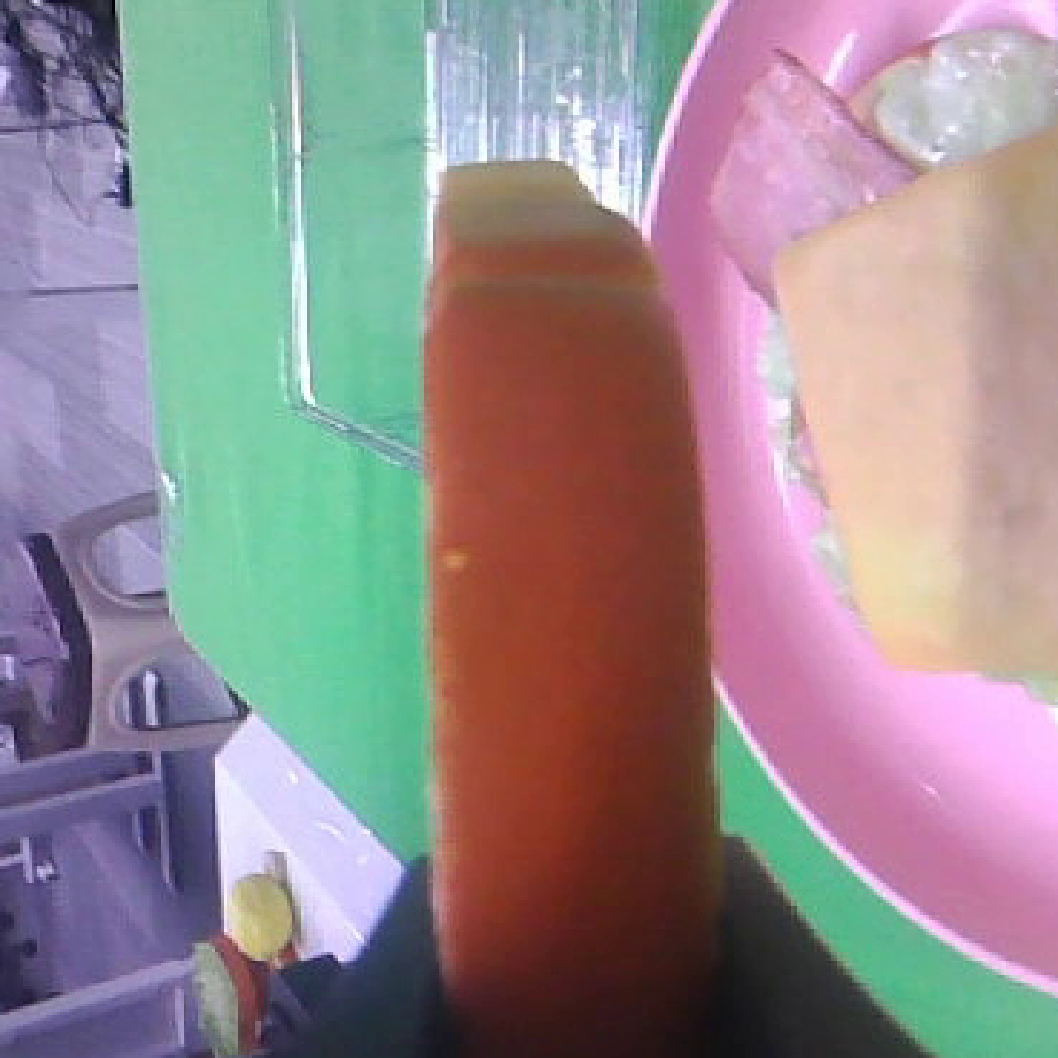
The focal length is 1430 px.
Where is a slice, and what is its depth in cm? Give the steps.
Position in the image: (967, 316)
Endpoints: (946, 168), (1030, 672)
Apparent span = √((1030 - 946)² + (672 - 168)²) = 511 px
True span ≈ 8.7 cm
Distance = focal length × true span / apparent span = 1430 × 8.7 / 511 = 24.3 cm
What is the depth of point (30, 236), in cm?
355.5
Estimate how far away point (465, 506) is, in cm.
8.5
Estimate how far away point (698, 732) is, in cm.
8.8
